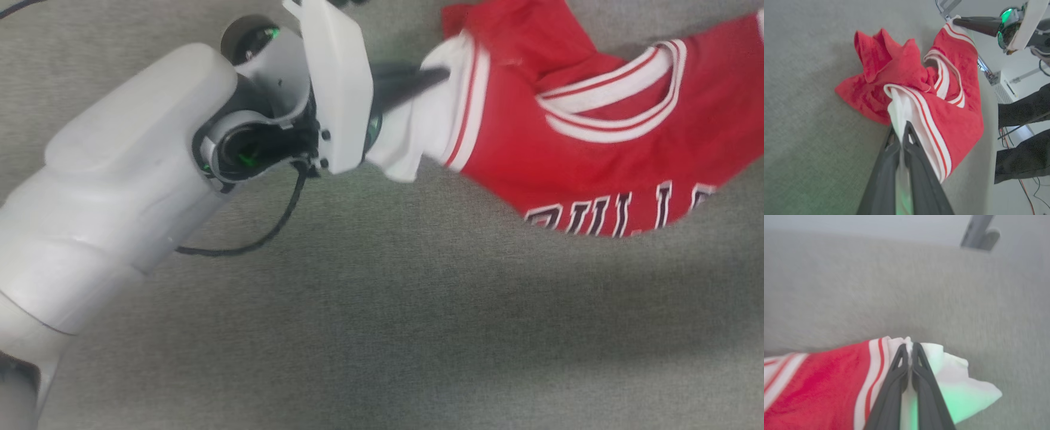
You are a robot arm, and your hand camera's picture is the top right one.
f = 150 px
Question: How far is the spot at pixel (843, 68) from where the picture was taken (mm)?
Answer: I'd estimate 159 mm.

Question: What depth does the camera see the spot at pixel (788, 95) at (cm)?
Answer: I'd estimate 11.9 cm.

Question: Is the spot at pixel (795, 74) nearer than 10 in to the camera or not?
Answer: yes

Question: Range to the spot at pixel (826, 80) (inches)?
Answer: Approximately 5.7 in.

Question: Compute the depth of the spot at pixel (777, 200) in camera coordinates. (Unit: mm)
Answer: About 96 mm.

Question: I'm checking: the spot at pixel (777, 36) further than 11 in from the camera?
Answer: no

